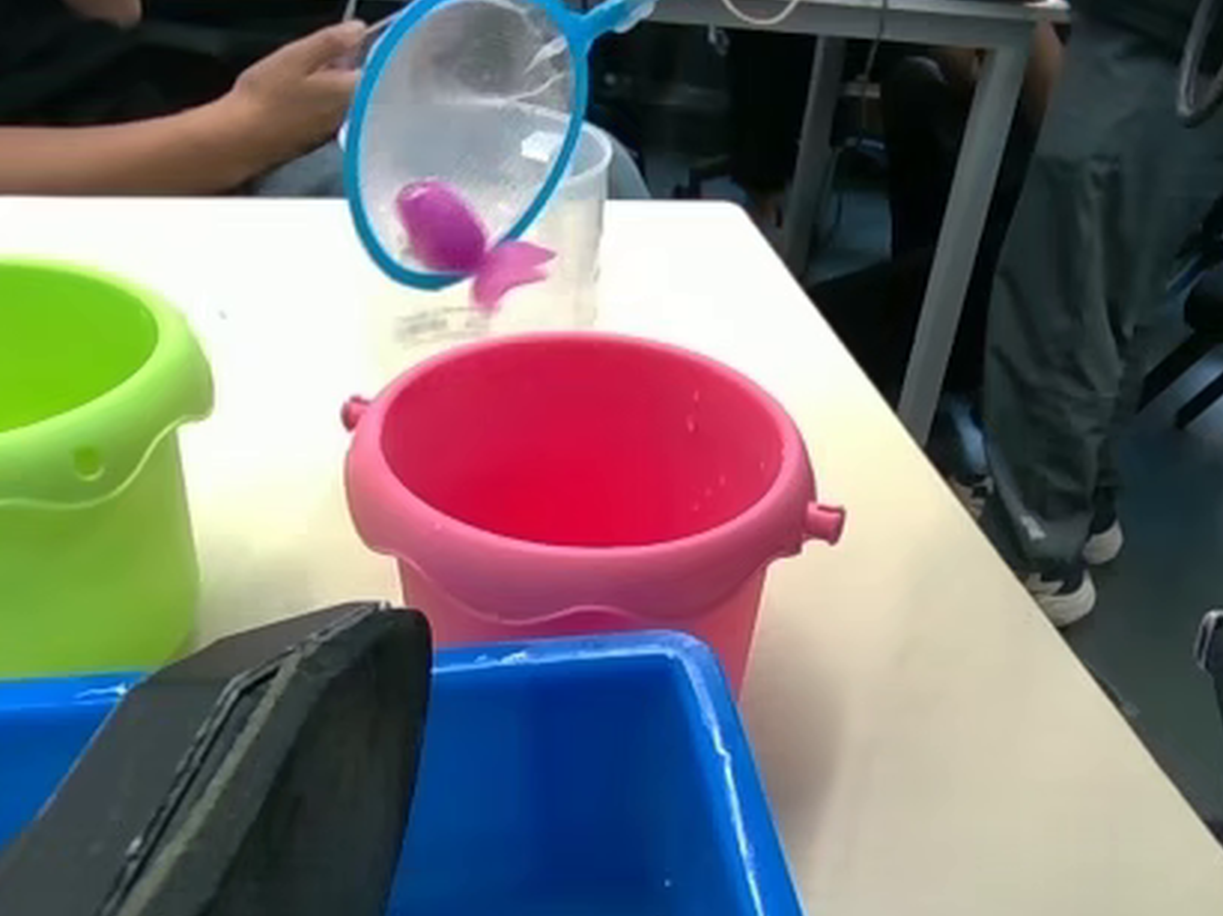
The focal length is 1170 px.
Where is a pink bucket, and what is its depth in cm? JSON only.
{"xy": [562, 505], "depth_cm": 32.8}
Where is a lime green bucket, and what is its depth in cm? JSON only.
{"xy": [25, 580], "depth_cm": 27.0}
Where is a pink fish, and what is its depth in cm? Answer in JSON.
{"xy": [442, 225], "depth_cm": 31.0}
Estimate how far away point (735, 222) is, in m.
0.646
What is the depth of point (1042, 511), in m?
1.414
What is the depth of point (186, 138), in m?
0.824
